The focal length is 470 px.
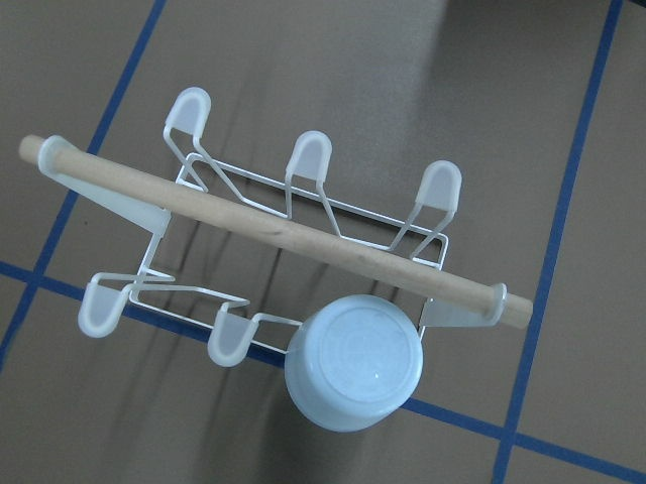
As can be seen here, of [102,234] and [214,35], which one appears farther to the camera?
[214,35]

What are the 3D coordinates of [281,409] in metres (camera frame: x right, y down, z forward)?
(-0.034, 0.133, 0.365)

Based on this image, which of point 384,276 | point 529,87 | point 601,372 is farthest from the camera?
point 529,87

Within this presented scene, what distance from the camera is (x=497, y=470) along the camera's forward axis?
0.358 m

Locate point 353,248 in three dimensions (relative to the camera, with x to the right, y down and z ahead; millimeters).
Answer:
(14, 4, 214)

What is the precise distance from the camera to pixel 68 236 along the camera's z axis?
15.37 inches

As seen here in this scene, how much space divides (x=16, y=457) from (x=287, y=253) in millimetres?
261

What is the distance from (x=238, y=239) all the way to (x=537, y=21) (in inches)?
13.31

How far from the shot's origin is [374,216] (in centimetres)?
39.0

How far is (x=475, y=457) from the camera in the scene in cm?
35.9

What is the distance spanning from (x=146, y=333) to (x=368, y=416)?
22.9cm

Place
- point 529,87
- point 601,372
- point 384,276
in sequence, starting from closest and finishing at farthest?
1. point 384,276
2. point 601,372
3. point 529,87

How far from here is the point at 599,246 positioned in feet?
1.283

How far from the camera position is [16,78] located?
418mm

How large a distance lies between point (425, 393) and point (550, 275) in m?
0.143

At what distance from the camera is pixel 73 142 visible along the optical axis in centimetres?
40.6

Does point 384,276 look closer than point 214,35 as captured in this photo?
Yes

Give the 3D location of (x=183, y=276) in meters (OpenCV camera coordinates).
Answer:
(-0.116, 0.030, 0.383)

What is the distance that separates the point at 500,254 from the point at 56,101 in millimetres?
409

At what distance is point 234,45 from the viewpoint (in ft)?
1.393

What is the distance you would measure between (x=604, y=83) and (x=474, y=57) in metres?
0.118

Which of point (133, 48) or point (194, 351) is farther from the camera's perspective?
point (133, 48)

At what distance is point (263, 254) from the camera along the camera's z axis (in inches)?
15.27
